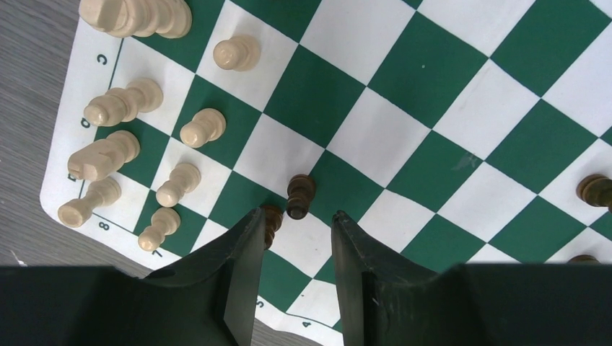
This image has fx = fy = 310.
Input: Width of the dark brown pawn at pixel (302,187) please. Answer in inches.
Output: 0.5 in
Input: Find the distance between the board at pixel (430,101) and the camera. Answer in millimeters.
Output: 147 mm
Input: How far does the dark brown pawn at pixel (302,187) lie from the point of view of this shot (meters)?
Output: 0.161 m
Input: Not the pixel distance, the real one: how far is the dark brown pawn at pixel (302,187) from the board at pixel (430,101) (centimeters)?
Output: 7.4 cm
